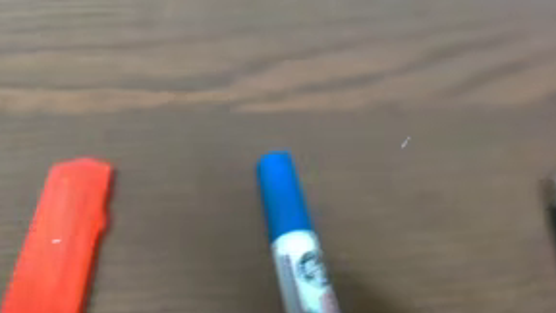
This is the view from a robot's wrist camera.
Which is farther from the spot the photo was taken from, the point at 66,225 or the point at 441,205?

point at 441,205

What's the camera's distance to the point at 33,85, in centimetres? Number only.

27.4

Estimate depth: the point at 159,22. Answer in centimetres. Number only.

31.8

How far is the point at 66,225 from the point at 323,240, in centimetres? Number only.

9.4

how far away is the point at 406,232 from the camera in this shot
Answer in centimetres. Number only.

24.7

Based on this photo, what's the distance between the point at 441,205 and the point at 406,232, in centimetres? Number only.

2.2

